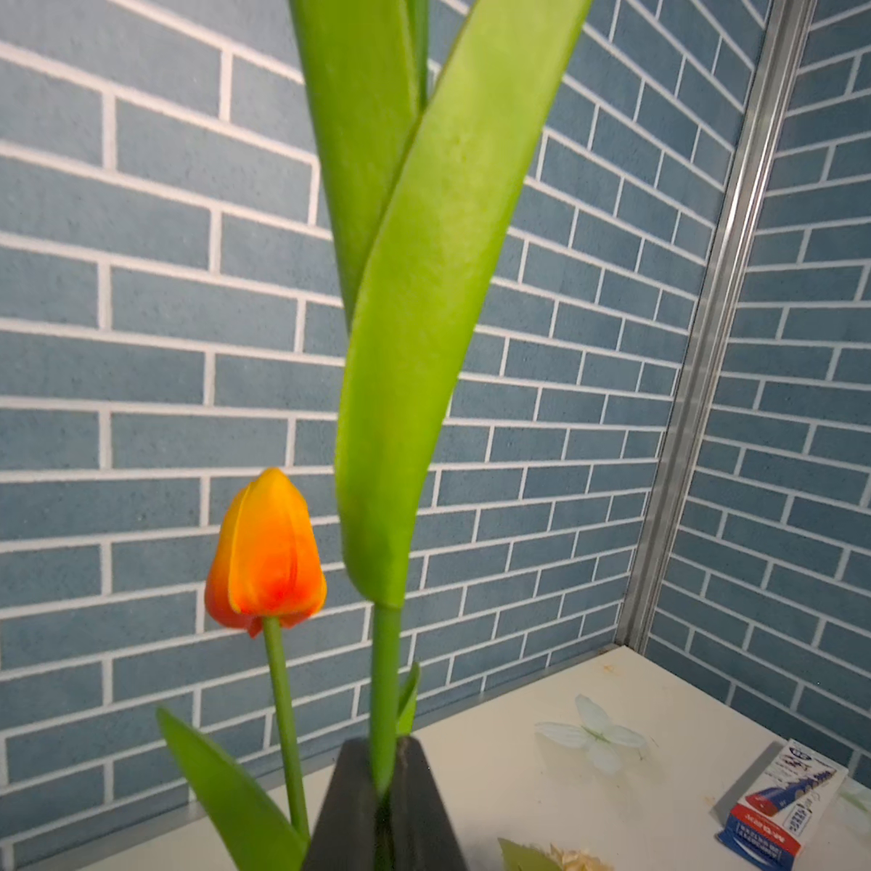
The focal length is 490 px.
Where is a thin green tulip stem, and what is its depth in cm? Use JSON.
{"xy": [387, 615], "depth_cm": 7.5}
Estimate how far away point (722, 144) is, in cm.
57.9
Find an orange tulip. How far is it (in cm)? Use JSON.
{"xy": [266, 578], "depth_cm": 12.8}
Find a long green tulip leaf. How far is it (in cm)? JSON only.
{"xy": [430, 264], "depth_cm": 6.0}
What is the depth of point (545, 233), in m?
0.46
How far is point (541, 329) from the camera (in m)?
0.49
